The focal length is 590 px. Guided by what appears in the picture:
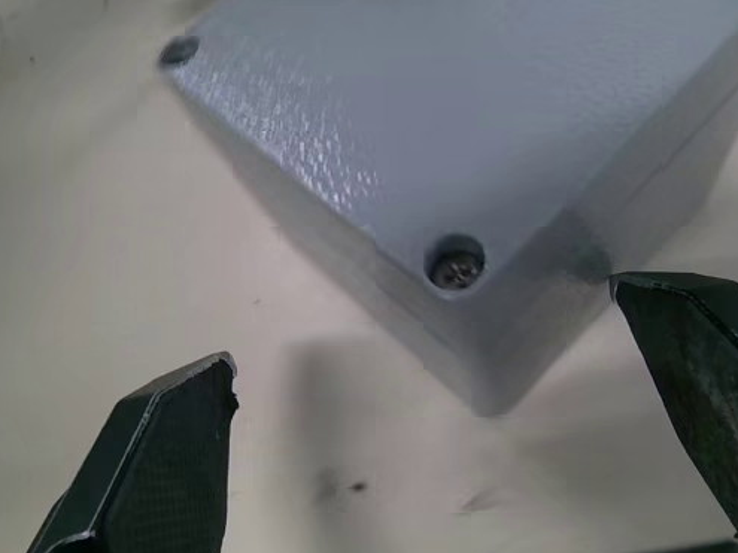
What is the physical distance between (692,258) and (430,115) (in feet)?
0.220

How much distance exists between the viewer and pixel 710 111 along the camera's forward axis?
8.8 centimetres

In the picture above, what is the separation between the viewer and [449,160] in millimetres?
79

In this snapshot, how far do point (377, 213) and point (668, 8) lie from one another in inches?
1.90

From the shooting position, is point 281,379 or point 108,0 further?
point 108,0

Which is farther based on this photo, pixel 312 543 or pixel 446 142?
pixel 312 543

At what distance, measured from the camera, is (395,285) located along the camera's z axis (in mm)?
85

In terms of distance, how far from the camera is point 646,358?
0.094m

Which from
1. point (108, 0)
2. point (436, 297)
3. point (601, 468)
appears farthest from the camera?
point (108, 0)

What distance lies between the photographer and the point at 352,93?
89 millimetres

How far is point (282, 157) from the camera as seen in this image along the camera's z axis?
0.283ft

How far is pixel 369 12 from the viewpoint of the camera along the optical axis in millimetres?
96

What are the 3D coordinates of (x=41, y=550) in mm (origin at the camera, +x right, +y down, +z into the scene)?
(-35, 29, 61)

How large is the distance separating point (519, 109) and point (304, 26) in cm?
4.2

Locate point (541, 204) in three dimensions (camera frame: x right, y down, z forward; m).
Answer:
(0.022, -0.009, 0.073)

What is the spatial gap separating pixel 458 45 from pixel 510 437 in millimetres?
71

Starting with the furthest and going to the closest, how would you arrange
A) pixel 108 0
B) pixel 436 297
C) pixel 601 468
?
pixel 108 0 > pixel 601 468 > pixel 436 297

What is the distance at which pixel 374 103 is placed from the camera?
0.086m

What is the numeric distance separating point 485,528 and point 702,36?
86 millimetres

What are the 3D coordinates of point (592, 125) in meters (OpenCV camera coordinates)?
(0.029, -0.019, 0.075)

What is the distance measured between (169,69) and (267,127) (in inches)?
1.12

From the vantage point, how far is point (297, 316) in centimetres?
13.7
